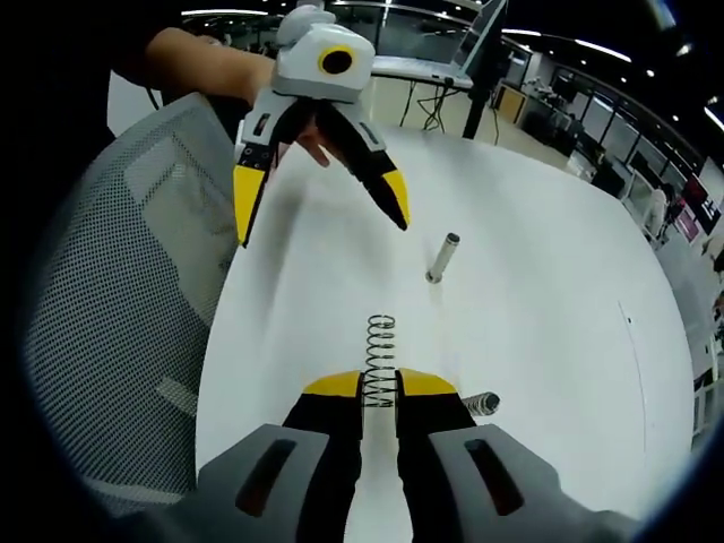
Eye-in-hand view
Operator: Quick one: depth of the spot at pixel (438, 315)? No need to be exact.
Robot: The spot at pixel (438, 315) sits about 207 mm away.
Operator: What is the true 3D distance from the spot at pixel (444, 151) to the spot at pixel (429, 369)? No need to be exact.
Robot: 413 mm
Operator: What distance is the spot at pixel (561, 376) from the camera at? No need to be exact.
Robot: 171 mm, roughly.
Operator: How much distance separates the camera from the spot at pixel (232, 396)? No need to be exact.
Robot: 143 mm or so.
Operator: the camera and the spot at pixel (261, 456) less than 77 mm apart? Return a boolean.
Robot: true
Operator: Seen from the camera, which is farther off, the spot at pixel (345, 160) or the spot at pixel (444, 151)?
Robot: I think the spot at pixel (444, 151).
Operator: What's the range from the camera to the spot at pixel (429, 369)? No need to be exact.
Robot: Somewhere near 176 mm.
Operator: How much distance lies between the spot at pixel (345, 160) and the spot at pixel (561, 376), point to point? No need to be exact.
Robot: That's roughly 310 mm.
